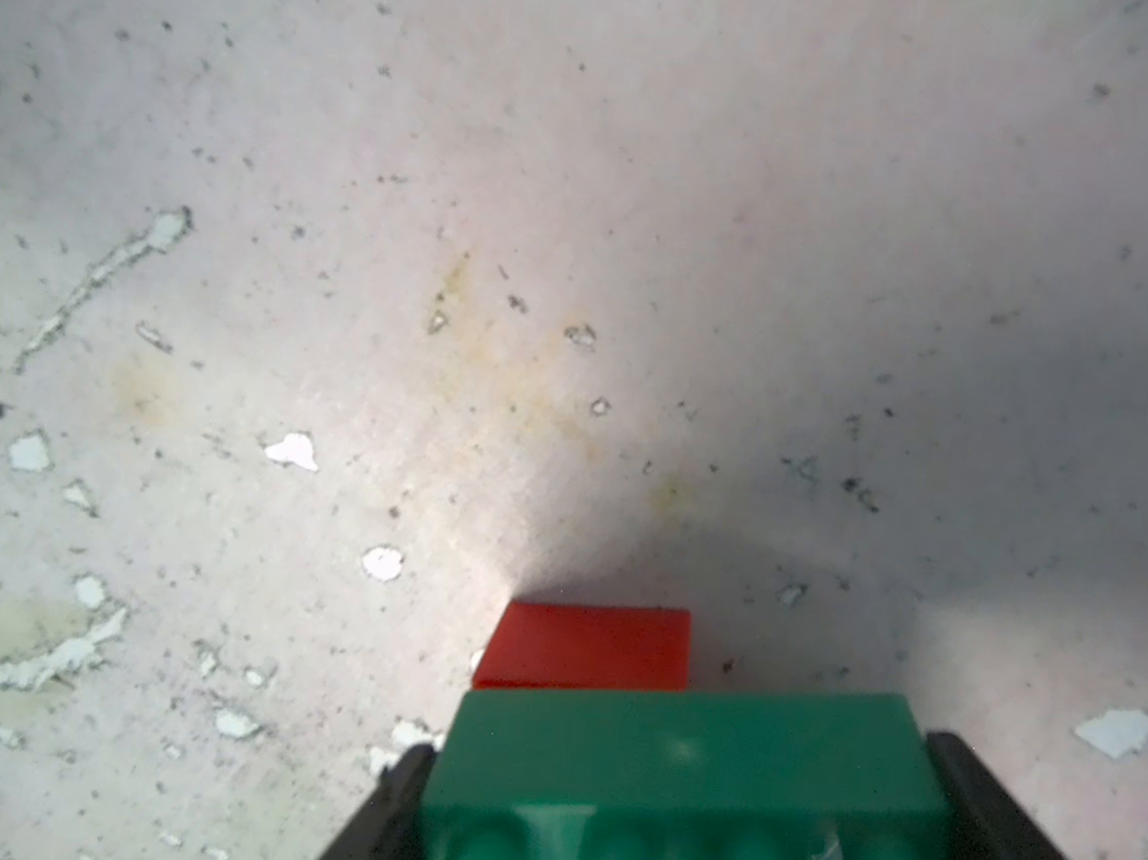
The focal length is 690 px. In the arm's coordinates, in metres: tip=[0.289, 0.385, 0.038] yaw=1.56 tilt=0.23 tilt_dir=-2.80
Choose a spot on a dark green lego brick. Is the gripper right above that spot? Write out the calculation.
Dark green lego brick: pixel (639, 826)
Where the gripper would land: (669, 763)
Offset right in the picture ~ -0.002 m
Offset up in the picture ~ 0.007 m, after correcting for the viewing angle (in raw pixels, the point is below the landing spot)
Picture right, in the arm's axes = (cos(yaw), sin(yaw)) = (cos(1.56), sin(1.56)) = (0.011, 1.000)
Picture up, in the arm's axes = (-sin(yaw), cos(yaw)) = (-1.000, 0.011)
Move = offset right * picture right + offset up * picture up = -0.002 * (0.011, 1.000) + 0.007 * (-1.000, 0.011) = (-0.007, -0.002) m
Goal = tip + move = (0.289, 0.385) + (-0.007, -0.002) = (0.282, 0.383) m
Distance to move = sqrt((-0.007)**2 + (-0.002)**2) = 0.007 m
Lined up (within 0.02 m)? 0.007 < 0.02, so yes
